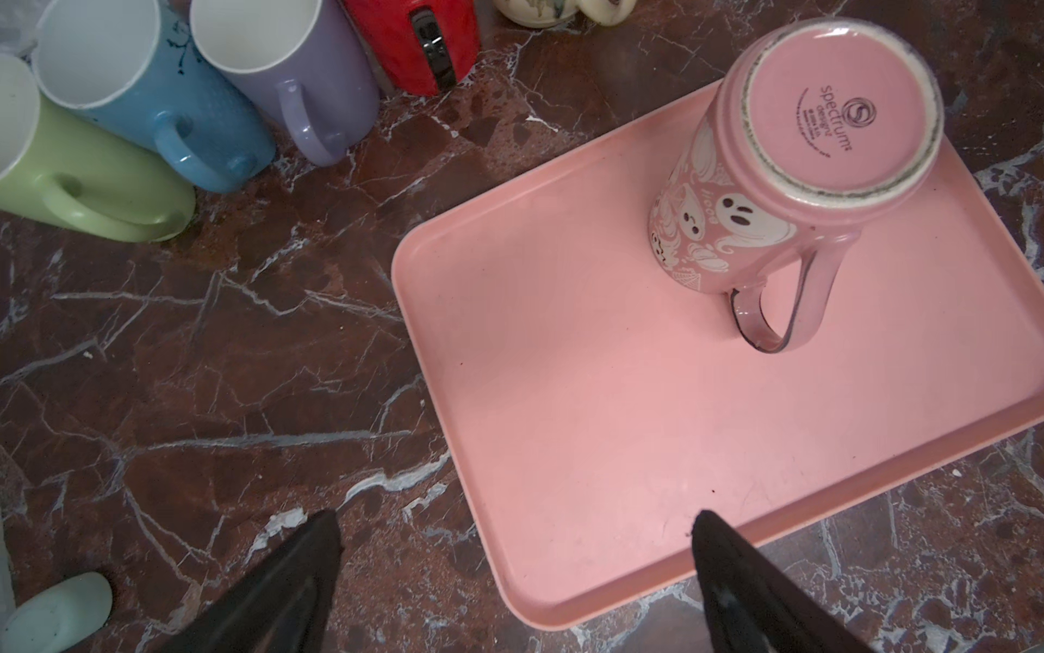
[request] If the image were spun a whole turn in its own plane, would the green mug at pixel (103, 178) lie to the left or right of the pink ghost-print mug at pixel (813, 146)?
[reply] left
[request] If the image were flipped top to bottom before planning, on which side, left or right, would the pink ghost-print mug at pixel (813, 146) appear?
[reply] right
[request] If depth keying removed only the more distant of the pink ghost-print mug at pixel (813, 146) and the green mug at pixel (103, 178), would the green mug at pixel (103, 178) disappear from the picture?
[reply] yes
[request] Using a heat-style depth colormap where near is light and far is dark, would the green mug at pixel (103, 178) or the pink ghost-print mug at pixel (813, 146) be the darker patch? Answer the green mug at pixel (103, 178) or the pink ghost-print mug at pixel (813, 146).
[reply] the green mug
